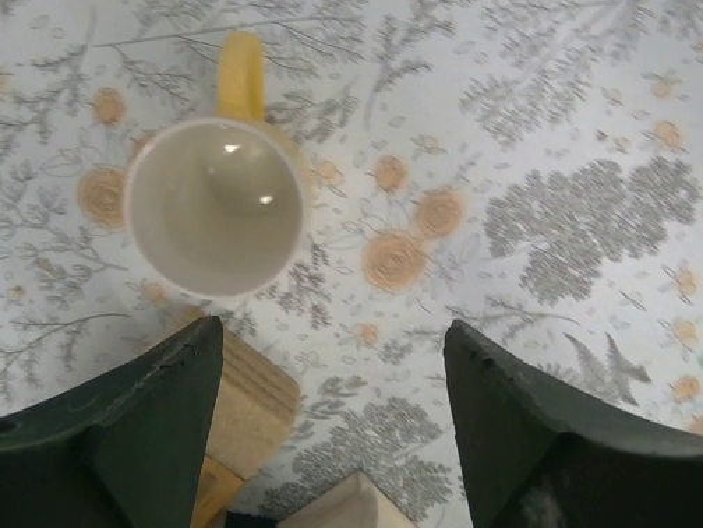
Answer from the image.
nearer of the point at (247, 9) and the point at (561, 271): The point at (247, 9)
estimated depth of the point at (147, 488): 9 centimetres
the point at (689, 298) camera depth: 36 centimetres
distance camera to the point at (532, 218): 34 centimetres
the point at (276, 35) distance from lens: 31 centimetres
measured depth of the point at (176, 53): 31 centimetres
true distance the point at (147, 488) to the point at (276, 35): 27 centimetres
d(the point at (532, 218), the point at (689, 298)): 12 centimetres
